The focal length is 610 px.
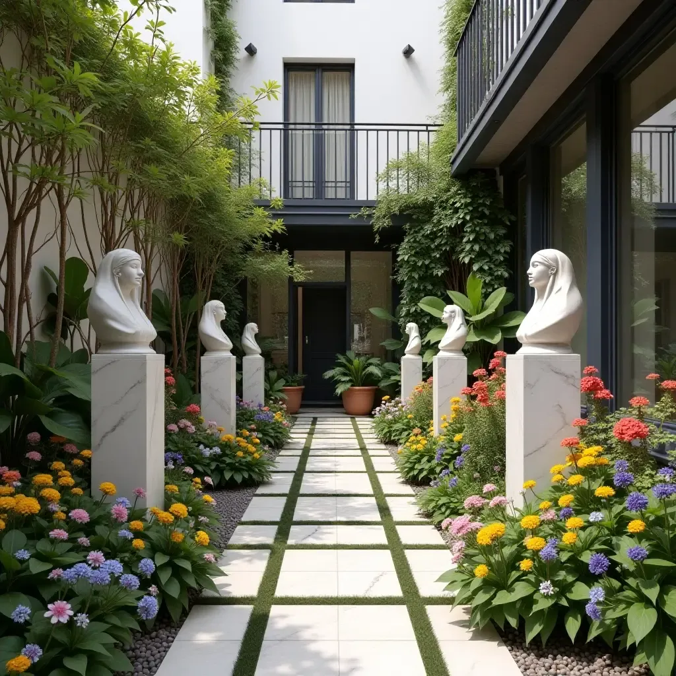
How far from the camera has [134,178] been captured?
4.96 metres

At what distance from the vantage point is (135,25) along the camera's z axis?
7.51 metres

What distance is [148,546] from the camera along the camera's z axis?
101 inches

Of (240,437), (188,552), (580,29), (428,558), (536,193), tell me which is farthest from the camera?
(536,193)

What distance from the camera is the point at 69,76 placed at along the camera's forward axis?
287 centimetres

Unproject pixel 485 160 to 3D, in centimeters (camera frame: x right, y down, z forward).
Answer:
(186, -225, 767)

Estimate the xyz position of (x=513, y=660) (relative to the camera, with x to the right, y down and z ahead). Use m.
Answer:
(0.64, 1.18, 2.22)

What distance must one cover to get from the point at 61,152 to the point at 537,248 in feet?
15.3

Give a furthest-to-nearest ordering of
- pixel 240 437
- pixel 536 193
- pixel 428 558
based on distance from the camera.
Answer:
pixel 536 193
pixel 240 437
pixel 428 558

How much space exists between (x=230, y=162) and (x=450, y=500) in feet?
14.3

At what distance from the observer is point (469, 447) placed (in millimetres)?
3900

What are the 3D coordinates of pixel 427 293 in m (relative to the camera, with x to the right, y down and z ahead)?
(1.31, -0.65, 8.89)

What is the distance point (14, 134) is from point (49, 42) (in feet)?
2.61

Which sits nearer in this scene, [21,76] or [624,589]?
[624,589]

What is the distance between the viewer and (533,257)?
3.12 m

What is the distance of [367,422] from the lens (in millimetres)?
9266

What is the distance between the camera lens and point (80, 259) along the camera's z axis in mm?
4609

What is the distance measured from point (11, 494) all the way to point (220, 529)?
5.25ft

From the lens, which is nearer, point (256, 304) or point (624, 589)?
point (624, 589)

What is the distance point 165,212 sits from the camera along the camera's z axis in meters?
6.55

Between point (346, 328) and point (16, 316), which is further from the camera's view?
point (346, 328)

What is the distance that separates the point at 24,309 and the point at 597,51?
4660 mm

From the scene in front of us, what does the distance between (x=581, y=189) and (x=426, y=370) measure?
13.0ft
